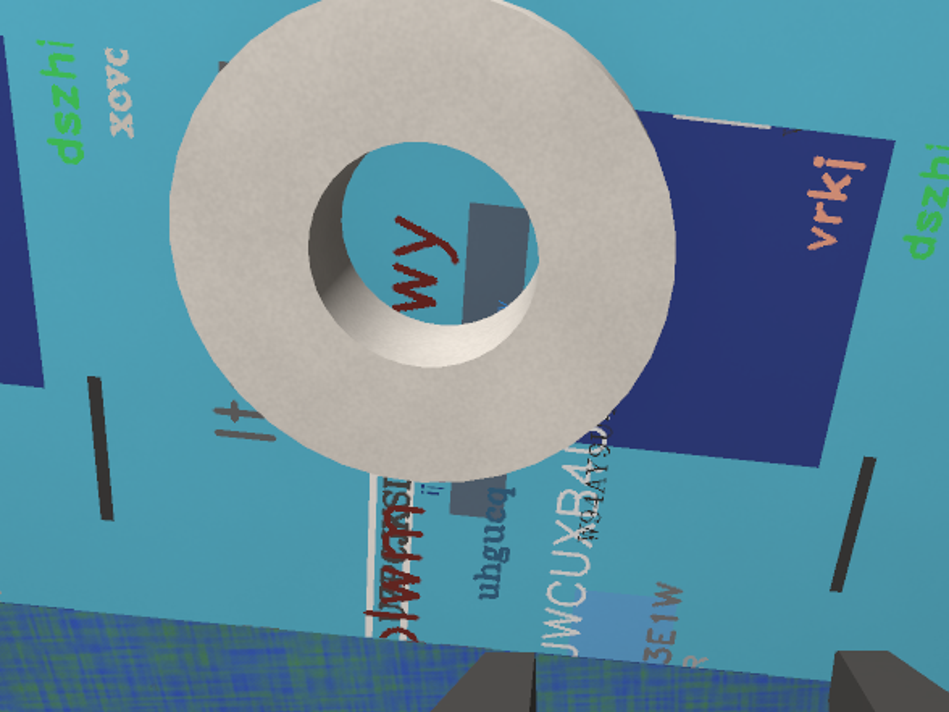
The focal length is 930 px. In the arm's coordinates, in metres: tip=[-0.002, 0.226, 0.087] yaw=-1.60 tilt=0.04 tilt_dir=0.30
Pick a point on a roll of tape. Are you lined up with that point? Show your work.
Roll of tape: at (309, 289)
Going straight down, the gripper lands at: (640, 376)
Error right in the picture ~ -0.049 m
Error up in the picture ~ 0.021 m
Picture right, in the arm's axes = (cos(yaw), sin(yaw)) = (cos(-1.60), sin(-1.60)) = (-0.029, -1.000)
Picture up, in the arm's axes = (-sin(yaw), cos(yaw)) = (1.000, -0.029)
Move = error right * picture right + error up * picture up = -0.049 * (-0.029, -1.000) + 0.021 * (1.000, -0.029) = (0.022, 0.048) m
New position = tip + move = (-0.002, 0.226) + (0.022, 0.048) = (0.020, 0.274) m
Length of the move = sqrt(0.022**2 + 0.048**2) = 0.053 m
Lined up (within 0.02 m)? 0.053 >= 0.02, so no
